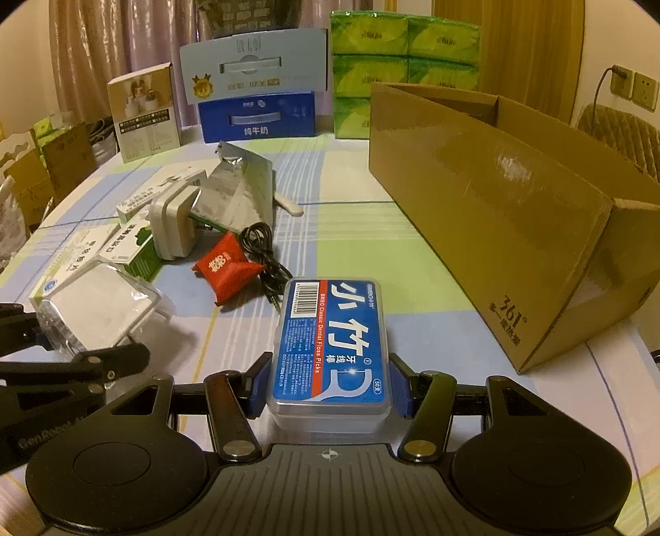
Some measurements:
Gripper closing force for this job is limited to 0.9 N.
Prompt: When you look at this photo, can you tell me which of the two, the brown cardboard box located at (507, 165) or the pastel checked tablecloth located at (354, 198), is positioned farther away from the camera that took it? Return JSON.
Response: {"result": "pastel checked tablecloth"}

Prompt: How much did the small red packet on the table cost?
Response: I can't tell its price from the image.

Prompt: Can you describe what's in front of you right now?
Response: I see a cluttered table covered with a pastel checked cloth, with a clear plastic case with a blue label held between my black gripper fingers. Around it are a small red packet, a black cable, a silver pouch and several small boxes, with a large open cardboard box on the right. Green packs and more boxes are stacked at the back, and part of another black gripper shows on the left.

Prompt: Which is closer to where the photo was taken from, point (293, 365) or point (204, 81)? Return JSON.
Response: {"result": "point (293, 365)"}

Prompt: what's the real distance the pastel checked tablecloth located at (354, 198) to the brown cardboard box located at (507, 165)
Measure in cm. Return JSON.
Response: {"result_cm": 21.3}

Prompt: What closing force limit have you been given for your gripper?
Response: 0.9 N

